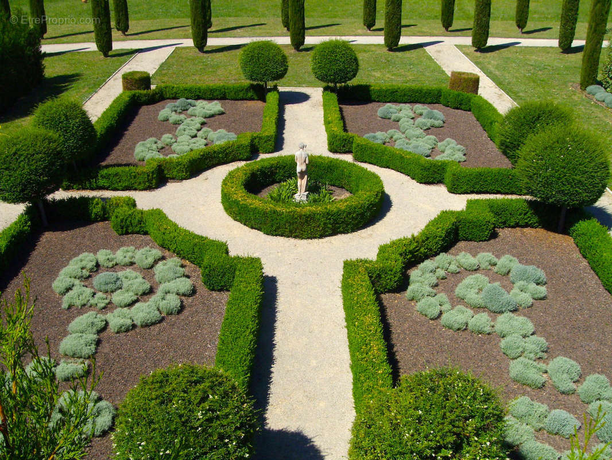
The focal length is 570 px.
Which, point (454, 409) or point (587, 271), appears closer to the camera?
point (454, 409)

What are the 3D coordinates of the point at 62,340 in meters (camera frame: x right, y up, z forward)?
(-5.21, -2.36, 12.09)

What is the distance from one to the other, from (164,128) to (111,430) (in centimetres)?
1511

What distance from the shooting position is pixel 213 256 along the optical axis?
13.8m

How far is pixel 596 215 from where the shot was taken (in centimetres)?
1711

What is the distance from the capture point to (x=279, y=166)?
60.9 feet

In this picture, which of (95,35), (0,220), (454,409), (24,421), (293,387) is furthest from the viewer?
(95,35)

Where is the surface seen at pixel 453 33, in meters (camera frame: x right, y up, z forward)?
(9.81, 13.05, 37.53)

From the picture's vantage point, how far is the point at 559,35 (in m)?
32.6

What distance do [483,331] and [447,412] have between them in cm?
474

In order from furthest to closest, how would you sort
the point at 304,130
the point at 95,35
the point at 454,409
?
the point at 95,35 > the point at 304,130 > the point at 454,409

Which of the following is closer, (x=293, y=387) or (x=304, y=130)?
(x=293, y=387)

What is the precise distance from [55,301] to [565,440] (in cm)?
1120

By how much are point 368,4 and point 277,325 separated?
30.0 m

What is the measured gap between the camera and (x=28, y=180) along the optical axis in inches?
600

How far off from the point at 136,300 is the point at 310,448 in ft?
19.2

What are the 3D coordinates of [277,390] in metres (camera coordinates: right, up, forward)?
(-0.55, -3.11, 10.98)

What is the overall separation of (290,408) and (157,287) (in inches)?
201

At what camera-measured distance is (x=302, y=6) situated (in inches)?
1272

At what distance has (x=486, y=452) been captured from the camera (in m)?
7.93

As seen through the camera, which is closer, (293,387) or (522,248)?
(293,387)

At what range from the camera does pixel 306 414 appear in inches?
412

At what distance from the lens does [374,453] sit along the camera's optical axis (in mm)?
8062
